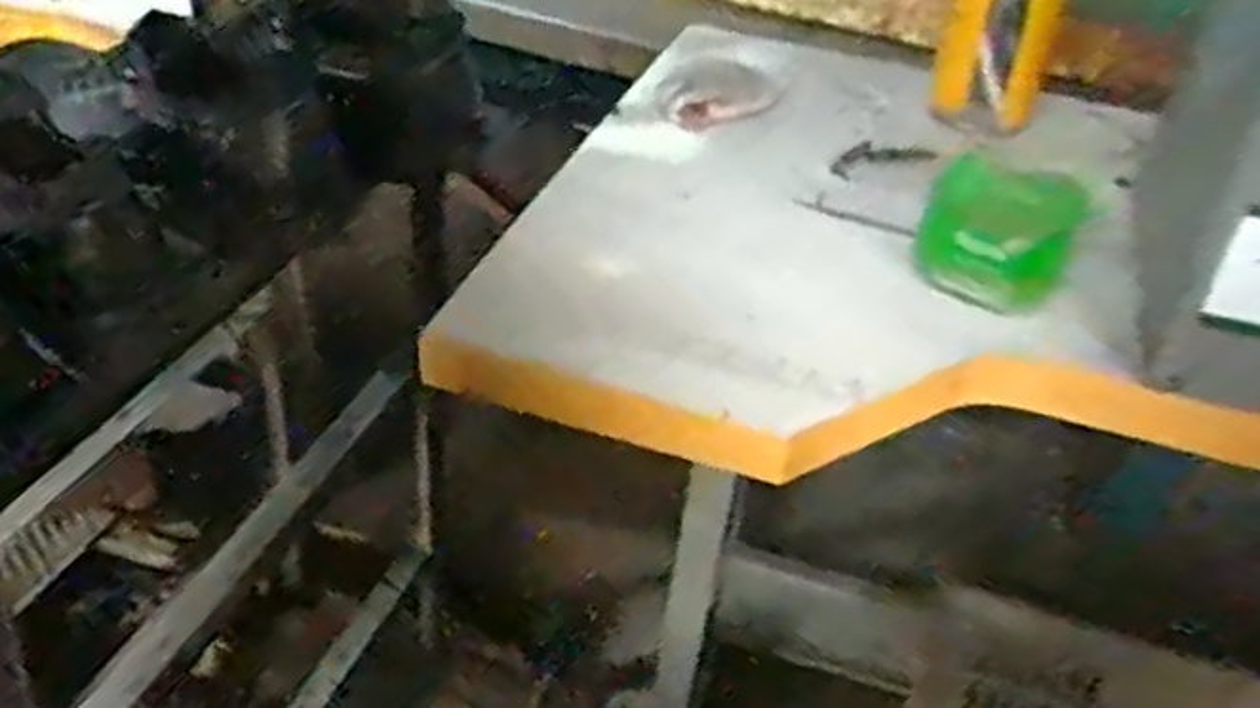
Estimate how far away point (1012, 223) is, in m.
0.65
